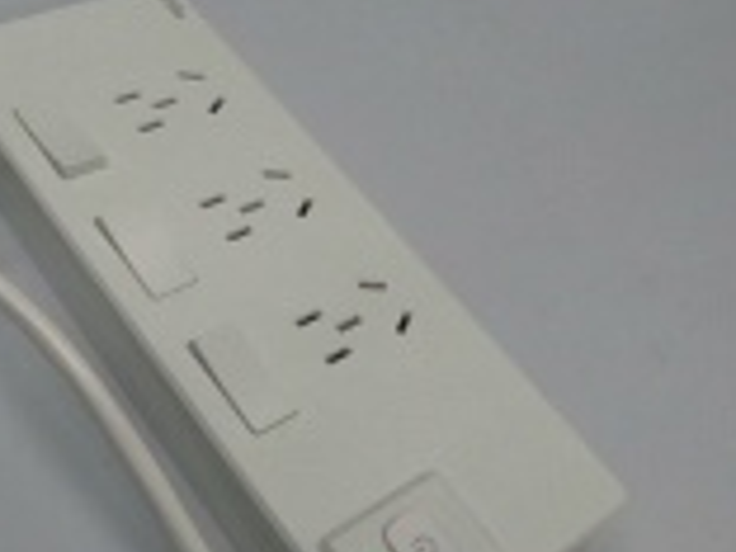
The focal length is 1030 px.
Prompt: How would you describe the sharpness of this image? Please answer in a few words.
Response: Soft and somewhat blurry.

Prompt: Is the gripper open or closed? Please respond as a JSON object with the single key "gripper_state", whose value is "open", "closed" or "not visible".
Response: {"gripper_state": "not visible"}

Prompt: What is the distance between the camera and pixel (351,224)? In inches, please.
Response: Around 11.4 in

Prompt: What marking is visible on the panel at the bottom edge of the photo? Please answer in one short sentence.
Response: The panel bears a curved, swirl-like outline that is partly cut off by the edge of the photo.

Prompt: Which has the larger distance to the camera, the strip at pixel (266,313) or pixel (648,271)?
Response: Pixel (648,271)

